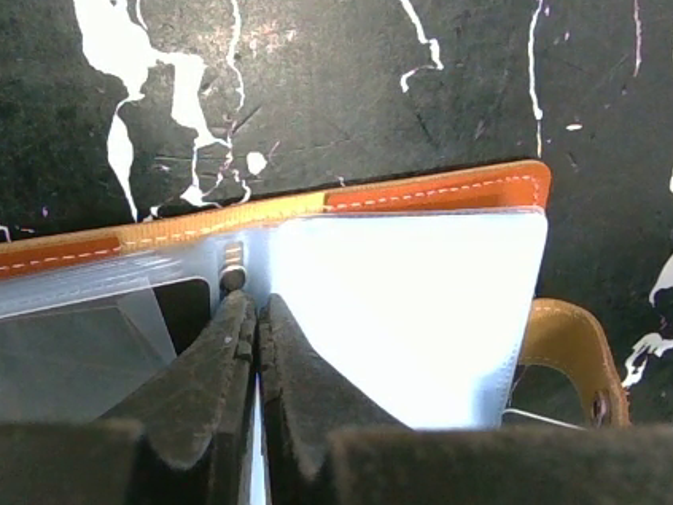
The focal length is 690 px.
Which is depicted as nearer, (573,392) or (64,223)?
(64,223)

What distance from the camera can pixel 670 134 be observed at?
183 mm

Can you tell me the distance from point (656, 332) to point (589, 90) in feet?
0.315

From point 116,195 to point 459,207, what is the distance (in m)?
0.079

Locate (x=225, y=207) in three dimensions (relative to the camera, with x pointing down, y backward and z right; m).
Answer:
(-0.009, -0.138, -0.023)

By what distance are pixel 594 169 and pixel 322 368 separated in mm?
108

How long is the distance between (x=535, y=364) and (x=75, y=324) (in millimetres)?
130

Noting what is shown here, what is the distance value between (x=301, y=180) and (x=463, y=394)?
0.245 ft

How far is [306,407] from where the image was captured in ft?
0.279

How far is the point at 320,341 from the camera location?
15.9 cm

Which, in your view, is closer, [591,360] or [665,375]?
[591,360]

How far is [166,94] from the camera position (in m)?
0.121

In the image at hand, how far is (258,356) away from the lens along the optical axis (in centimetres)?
12.8

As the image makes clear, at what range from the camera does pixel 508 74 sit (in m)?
0.152

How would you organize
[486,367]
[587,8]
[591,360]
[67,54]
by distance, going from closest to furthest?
[67,54] → [587,8] → [486,367] → [591,360]

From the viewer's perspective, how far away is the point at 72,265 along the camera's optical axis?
12.8 centimetres

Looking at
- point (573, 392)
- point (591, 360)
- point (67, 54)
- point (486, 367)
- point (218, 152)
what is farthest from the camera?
point (573, 392)

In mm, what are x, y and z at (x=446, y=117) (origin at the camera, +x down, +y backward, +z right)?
(-29, -150, 23)

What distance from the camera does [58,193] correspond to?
0.121 m

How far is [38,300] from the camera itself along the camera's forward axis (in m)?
0.128

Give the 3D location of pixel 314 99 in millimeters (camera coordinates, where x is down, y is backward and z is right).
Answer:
(-30, -134, -5)
